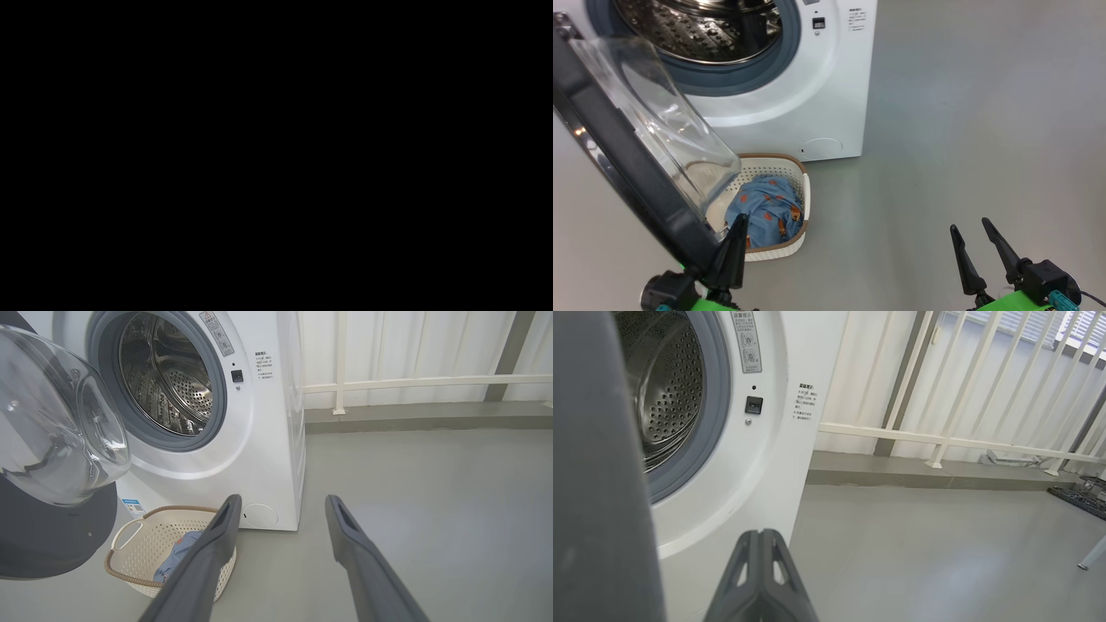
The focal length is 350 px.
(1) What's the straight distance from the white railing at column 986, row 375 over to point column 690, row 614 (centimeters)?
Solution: Roughly 171.9 centimetres.
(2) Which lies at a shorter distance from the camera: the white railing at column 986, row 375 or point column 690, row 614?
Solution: Point column 690, row 614.
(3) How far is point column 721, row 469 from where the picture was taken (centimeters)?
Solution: Roughly 45.3 centimetres.
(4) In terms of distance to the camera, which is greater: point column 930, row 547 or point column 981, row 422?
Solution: Point column 981, row 422.
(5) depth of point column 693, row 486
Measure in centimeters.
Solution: Roughly 44.4 centimetres.
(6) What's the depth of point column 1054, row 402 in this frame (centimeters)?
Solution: Roughly 205.8 centimetres.
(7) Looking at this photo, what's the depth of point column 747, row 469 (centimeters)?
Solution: Roughly 47.1 centimetres.
